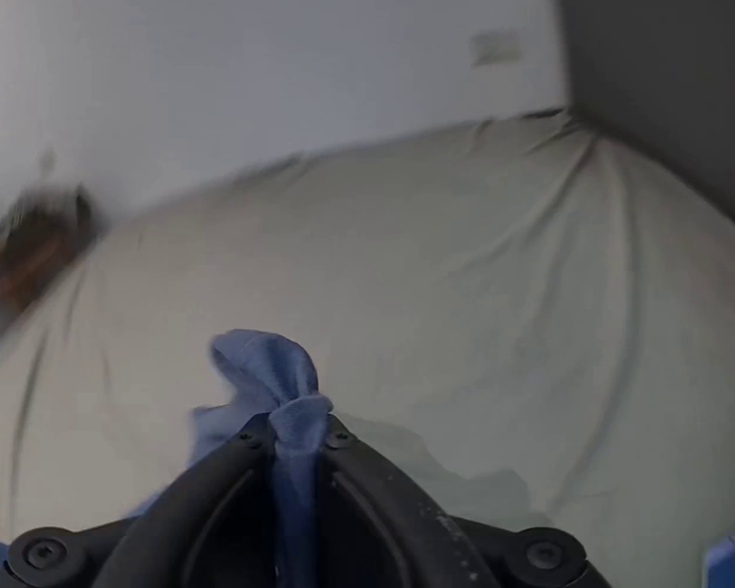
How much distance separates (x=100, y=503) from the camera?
27.5 centimetres

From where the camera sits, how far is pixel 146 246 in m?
1.012

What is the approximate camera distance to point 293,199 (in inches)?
37.92

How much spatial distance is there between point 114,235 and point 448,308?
1749mm

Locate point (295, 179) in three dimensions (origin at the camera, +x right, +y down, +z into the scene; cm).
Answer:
(-25.2, -41.4, 114.2)

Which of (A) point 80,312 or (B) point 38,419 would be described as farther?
(A) point 80,312

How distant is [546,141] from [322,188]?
73.0 centimetres

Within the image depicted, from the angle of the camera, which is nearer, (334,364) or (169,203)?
(334,364)

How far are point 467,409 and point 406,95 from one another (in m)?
1.040

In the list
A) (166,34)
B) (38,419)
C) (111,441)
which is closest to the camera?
(111,441)

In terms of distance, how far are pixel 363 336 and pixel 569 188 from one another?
563 mm

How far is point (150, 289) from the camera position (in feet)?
2.353

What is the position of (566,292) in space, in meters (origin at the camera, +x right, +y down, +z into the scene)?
(0.273, 0.002, 0.415)

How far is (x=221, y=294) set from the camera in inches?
24.23

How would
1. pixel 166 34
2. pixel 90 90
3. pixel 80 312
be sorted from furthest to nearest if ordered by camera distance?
pixel 90 90
pixel 166 34
pixel 80 312

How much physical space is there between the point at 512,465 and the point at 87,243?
2141 millimetres

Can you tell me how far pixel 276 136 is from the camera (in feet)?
3.679

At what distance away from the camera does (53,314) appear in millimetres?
757

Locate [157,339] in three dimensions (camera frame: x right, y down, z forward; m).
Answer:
(-0.386, 0.091, 0.537)

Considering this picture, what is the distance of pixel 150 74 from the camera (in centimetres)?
93.7

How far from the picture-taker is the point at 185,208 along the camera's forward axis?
126.9 cm

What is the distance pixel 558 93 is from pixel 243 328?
4.065 feet

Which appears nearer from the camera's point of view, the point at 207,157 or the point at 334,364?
the point at 334,364
